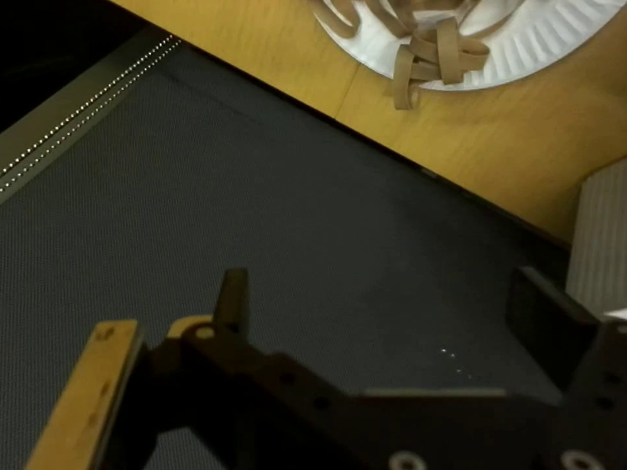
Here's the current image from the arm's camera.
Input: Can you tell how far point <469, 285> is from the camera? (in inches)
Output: 18 in
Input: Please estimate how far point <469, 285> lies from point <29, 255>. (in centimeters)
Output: 39 cm
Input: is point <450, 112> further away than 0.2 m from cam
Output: Yes
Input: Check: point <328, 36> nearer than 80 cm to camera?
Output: Yes
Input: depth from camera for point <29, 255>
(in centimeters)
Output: 37 cm
